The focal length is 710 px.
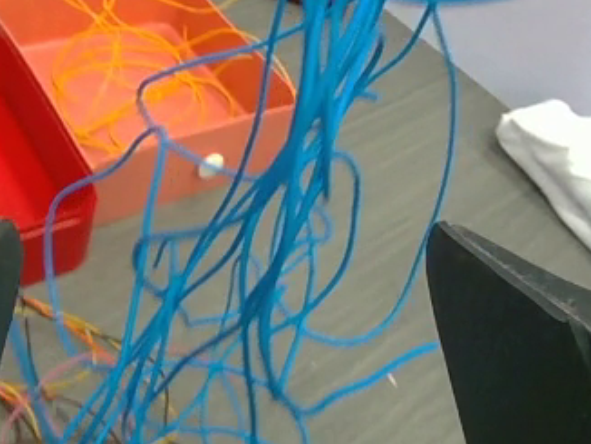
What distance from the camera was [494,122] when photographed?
2.350ft

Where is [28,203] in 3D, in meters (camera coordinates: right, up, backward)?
(-0.182, 0.012, -0.471)

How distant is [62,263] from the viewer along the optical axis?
0.44m

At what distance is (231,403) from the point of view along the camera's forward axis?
431mm

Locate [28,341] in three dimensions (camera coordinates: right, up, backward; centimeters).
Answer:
(-15.7, -7.0, -41.3)

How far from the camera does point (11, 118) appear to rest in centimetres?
51.2

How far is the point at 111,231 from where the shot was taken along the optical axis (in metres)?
0.48

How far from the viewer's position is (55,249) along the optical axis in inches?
16.60

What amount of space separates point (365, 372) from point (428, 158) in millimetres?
240

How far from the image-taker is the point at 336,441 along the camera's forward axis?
1.443 ft

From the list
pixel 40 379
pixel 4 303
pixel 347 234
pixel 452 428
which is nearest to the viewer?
pixel 4 303

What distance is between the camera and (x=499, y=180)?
0.66 m

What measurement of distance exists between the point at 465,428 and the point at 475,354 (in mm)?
17

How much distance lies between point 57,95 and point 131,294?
188 mm

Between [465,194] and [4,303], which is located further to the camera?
[465,194]

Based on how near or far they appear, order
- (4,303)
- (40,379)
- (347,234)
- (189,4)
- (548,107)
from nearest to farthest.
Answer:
(4,303) → (40,379) → (347,234) → (189,4) → (548,107)

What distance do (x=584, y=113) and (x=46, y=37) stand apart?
0.54m

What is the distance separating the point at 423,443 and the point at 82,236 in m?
0.25

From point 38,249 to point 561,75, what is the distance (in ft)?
1.86

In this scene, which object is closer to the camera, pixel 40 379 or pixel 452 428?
pixel 40 379

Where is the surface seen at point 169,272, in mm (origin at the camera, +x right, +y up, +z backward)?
(-85, -33, -476)

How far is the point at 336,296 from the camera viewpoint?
0.51 m

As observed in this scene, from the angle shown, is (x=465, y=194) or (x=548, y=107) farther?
(x=548, y=107)
